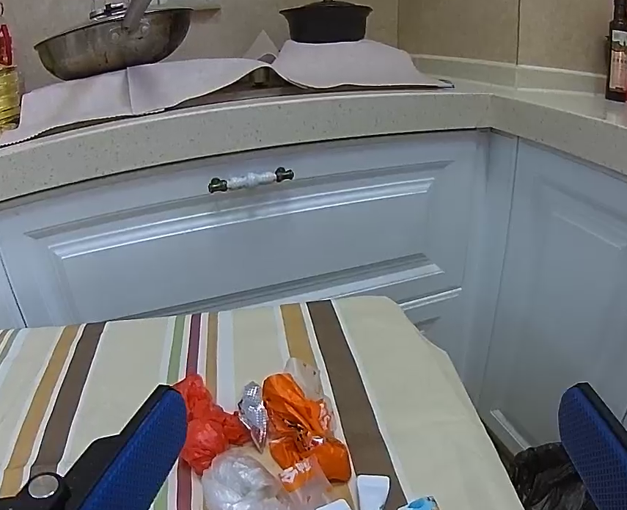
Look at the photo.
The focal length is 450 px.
(1) i need the depth for pixel (x=211, y=337)
(in m) Just the number.
Solution: 0.493
(2) Identify whichever of pixel (x=441, y=67) and pixel (x=202, y=269) lies farther from the camera.
Solution: pixel (x=441, y=67)
(3) Depth check: which is nearer the camera, pixel (x=25, y=44) or pixel (x=449, y=139)?
Solution: pixel (x=449, y=139)
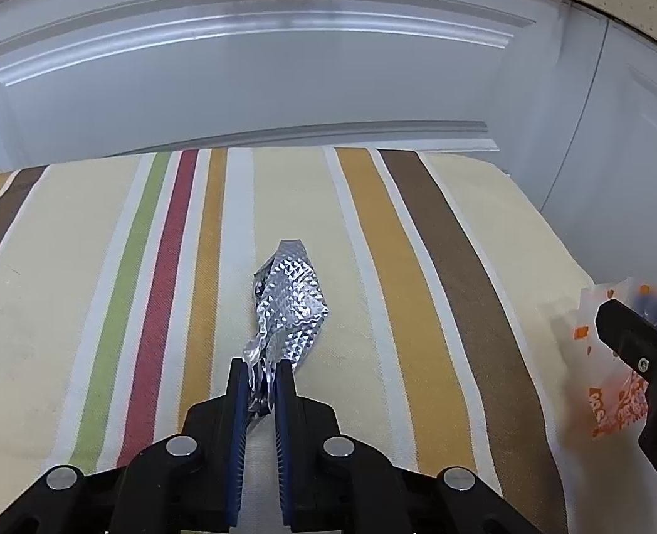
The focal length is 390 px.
(4) i need the depth for pixel (x=1, y=430)
(in m) Just the number.
Solution: 0.107
(5) Identify whichever of pixel (x=204, y=216) and pixel (x=348, y=348) lies farther from the camera.
Solution: pixel (x=204, y=216)
(6) Depth check: which is nearer the camera, pixel (x=432, y=157) or pixel (x=283, y=141)?
Solution: pixel (x=432, y=157)
